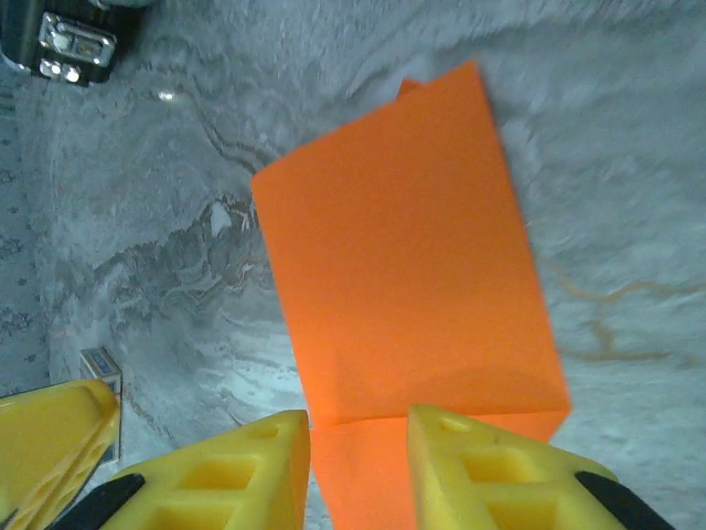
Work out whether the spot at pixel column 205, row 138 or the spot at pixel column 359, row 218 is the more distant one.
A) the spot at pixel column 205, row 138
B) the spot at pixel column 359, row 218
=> A
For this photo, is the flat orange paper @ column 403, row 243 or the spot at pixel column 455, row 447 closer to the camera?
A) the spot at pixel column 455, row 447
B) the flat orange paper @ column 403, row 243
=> A
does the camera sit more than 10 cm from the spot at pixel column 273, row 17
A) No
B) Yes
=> B
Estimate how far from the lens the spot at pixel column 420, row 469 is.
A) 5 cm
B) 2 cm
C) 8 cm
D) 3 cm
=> C
